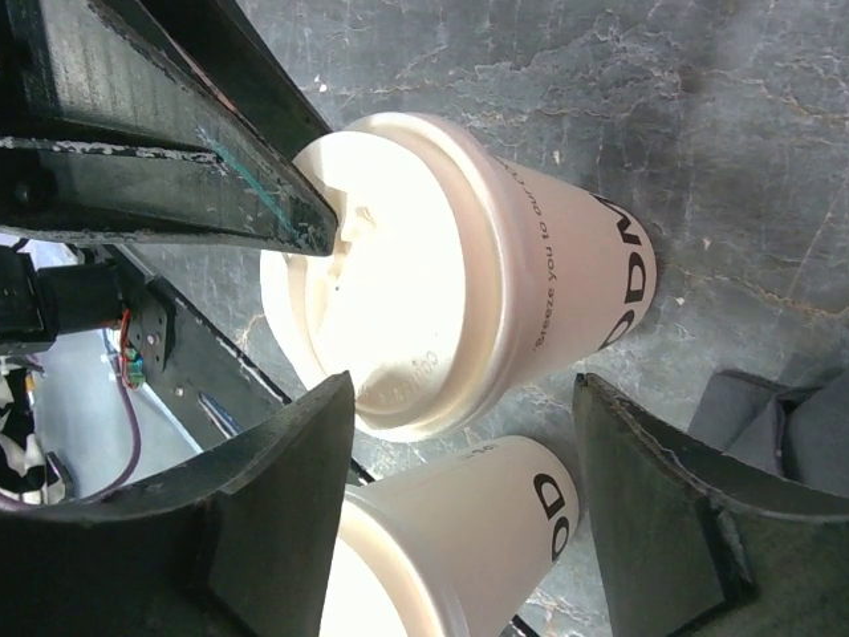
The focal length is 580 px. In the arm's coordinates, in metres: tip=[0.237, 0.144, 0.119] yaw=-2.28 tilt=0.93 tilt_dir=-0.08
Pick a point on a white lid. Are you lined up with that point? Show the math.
White lid: pixel (384, 288)
Spot straight below the gripper: (463, 384)
Offset right in the image ≈ -0.015 m
Offset up in the image ≈ 0.025 m
Image right, in the arm's axes = (cos(yaw), sin(yaw)) = (cos(-2.28), sin(-2.28)) = (-0.651, -0.759)
Image up, in the arm's axes = (-sin(yaw), cos(yaw)) = (0.759, -0.651)
Move = offset right · image right + offset up · image up = -0.015 · (-0.651, -0.759) + 0.025 · (0.759, -0.651) = (0.029, -0.005) m
Target = tip + move = (0.237, 0.144) + (0.029, -0.005) = (0.266, 0.139) m
Length of the move = √(0.029² + (-0.005)²) = 0.029 m
Lined up (within 0.02 m)? 0.029 ≥ 0.02, so no
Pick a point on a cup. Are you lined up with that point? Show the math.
Cup: pixel (458, 530)
Spot straight below the gripper: (463, 384)
Offset right in the image ≈ -0.026 m
Offset up in the image ≈ -0.065 m
Image right, in the arm's axes = (cos(yaw), sin(yaw)) = (cos(-2.28), sin(-2.28)) = (-0.651, -0.759)
Image up, in the arm's axes = (-sin(yaw), cos(yaw)) = (0.759, -0.651)
Move = offset right · image right + offset up · image up = -0.026 · (-0.651, -0.759) + (-0.065) · (0.759, -0.651) = (-0.032, 0.062) m
Target = tip + move = (0.237, 0.144) + (-0.032, 0.062) = (0.205, 0.206) m
Length of the move = √((-0.032)² + 0.062²) = 0.070 m
Lined up (within 0.02 m)? 0.070 ≥ 0.02, so no
